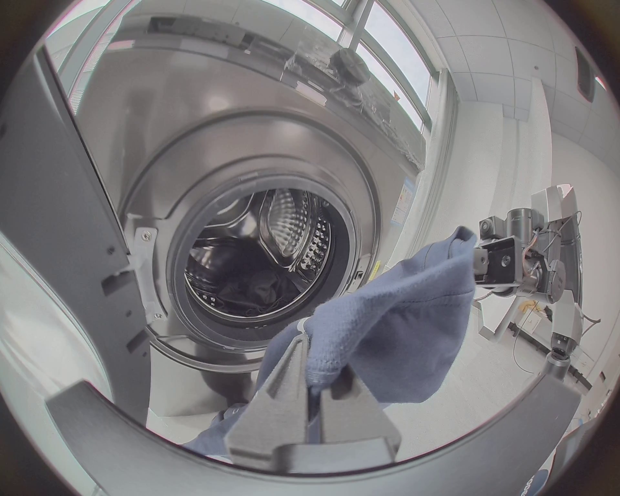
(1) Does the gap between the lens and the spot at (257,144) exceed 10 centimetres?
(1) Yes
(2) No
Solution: (1)
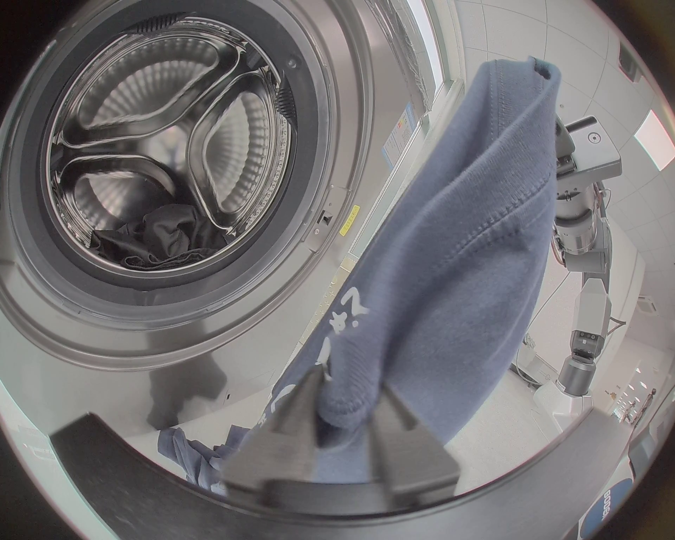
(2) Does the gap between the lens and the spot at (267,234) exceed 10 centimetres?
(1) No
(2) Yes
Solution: (2)
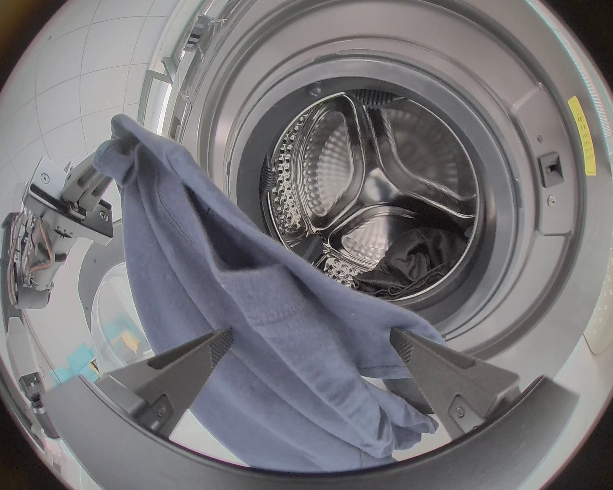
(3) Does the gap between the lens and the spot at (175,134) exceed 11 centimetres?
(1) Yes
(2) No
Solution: (1)
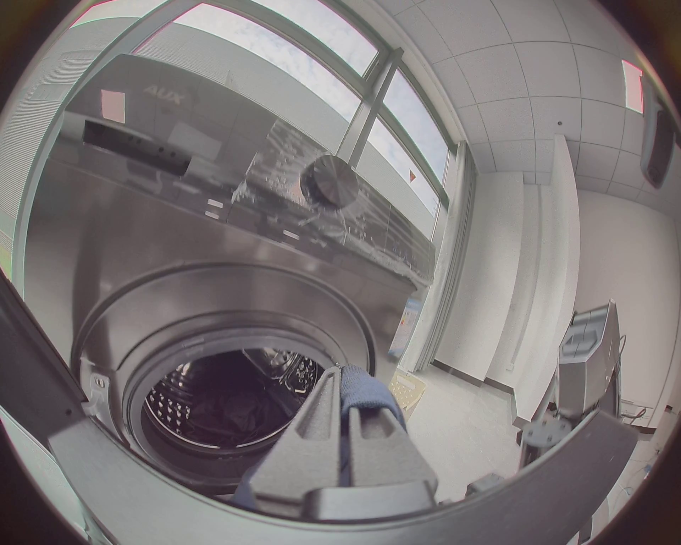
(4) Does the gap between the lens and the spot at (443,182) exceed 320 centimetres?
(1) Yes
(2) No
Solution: (2)
